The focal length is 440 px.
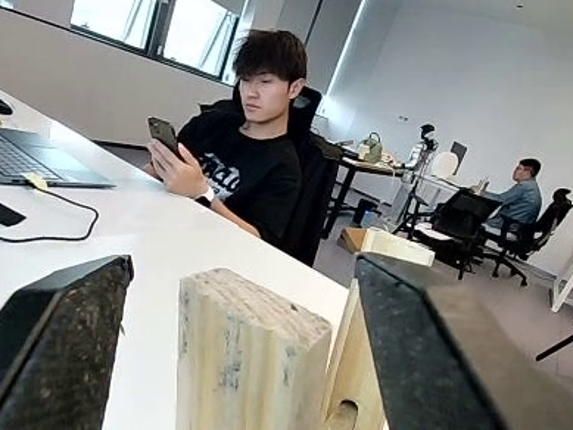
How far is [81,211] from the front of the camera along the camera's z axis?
2.287 ft

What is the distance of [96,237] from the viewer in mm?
625

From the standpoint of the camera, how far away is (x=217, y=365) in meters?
0.118

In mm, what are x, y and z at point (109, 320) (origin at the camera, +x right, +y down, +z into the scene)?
(-35, 21, 85)

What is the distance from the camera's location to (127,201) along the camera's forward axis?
2.699 ft

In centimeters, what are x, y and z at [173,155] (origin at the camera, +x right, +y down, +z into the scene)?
(-24.1, -12.7, 92.9)

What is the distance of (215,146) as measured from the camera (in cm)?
113.8

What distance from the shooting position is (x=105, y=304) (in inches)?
3.25

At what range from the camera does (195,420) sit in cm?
12.4

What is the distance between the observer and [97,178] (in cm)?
85.8

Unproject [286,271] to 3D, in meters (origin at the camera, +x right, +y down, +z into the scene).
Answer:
(-0.001, 0.101, 0.788)

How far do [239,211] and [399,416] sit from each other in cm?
101.0

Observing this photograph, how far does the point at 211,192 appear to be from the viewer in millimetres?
1011
